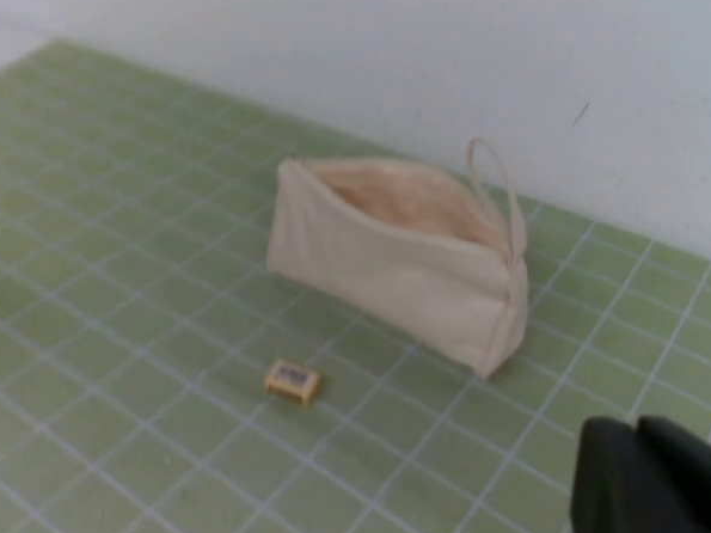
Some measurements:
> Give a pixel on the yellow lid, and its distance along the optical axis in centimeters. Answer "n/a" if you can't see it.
n/a
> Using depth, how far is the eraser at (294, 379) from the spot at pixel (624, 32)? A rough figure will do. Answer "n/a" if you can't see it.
The eraser at (294, 379) and the spot at pixel (624, 32) sit about 35 cm from each other.
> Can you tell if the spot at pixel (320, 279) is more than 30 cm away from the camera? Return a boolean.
True
